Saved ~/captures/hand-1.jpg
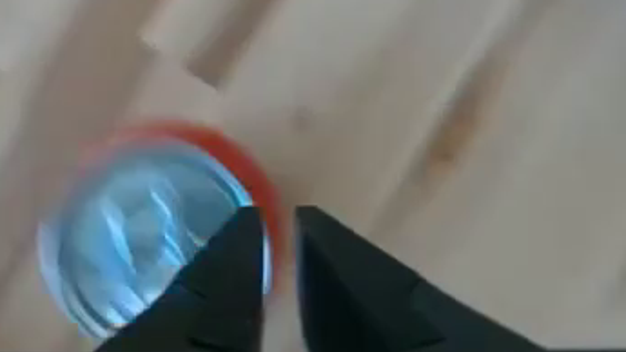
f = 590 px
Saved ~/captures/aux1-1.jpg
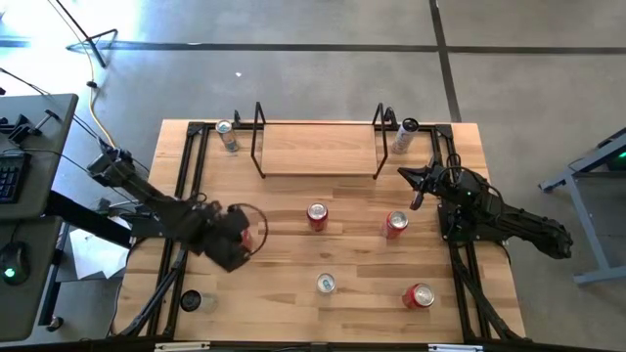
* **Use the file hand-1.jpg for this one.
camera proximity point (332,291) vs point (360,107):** point (332,291)
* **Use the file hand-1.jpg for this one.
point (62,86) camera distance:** 0.256 meters
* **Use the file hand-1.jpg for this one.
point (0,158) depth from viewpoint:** 0.256 meters
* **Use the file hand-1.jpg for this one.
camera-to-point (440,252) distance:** 0.275 meters
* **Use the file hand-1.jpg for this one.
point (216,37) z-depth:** 0.261 meters
